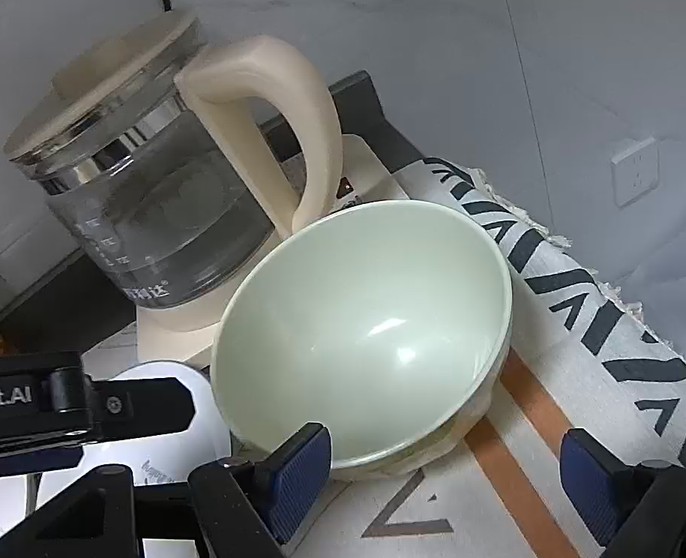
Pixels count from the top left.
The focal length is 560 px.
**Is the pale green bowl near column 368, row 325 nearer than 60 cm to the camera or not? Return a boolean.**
True

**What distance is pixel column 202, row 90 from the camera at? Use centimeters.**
28.6 cm.

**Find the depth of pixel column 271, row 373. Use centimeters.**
30.0 cm.

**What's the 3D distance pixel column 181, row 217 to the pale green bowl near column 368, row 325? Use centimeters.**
12.8 cm.

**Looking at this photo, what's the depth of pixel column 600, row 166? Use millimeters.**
685 mm.

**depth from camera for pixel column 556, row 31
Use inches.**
21.2 in.

